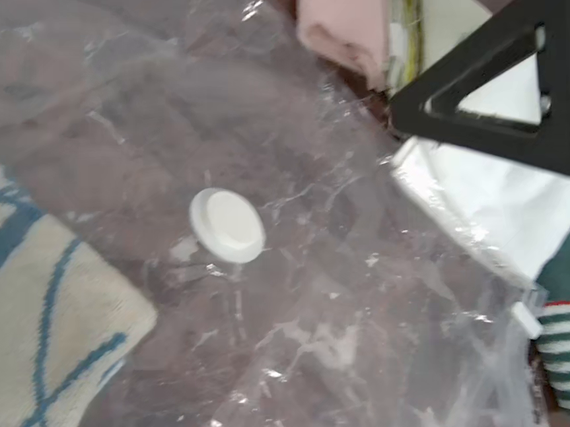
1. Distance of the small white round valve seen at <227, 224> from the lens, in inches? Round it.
12
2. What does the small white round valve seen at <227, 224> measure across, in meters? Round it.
0.06
